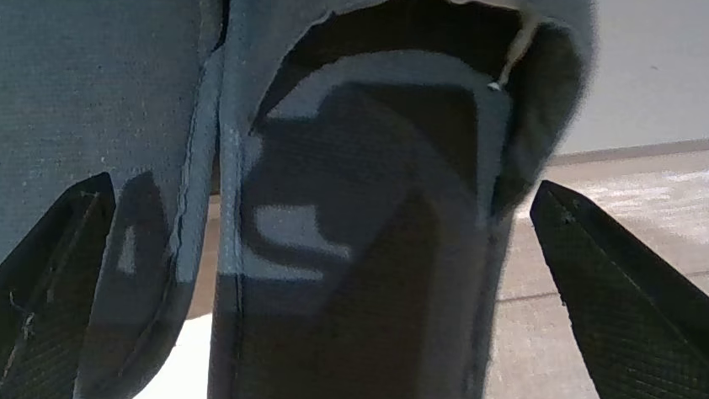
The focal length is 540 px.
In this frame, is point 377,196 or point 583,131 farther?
point 583,131

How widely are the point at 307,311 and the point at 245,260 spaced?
2.0cm

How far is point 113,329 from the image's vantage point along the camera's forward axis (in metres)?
0.12

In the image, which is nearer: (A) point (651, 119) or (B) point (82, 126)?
(B) point (82, 126)

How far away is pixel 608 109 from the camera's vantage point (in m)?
0.20

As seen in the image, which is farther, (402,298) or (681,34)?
(681,34)

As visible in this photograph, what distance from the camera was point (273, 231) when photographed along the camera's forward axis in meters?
0.13

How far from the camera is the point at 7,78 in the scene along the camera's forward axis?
132mm

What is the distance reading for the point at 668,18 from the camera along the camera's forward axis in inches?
8.07

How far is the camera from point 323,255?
0.13 metres

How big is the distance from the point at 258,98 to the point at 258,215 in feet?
0.09

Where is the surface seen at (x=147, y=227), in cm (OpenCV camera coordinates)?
(-5.1, 0.7, 12.9)

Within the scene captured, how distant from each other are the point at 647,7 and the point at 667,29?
1.0cm

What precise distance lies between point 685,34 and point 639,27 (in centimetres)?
1.7

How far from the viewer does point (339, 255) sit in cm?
13.3

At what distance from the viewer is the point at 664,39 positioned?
0.20 metres

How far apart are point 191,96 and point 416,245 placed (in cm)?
7.0

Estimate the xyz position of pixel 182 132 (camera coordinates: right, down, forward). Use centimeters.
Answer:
(-4.5, -1.7, 13.7)

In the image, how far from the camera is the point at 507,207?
144 mm

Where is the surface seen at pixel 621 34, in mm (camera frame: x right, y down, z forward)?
(91, -57, 200)
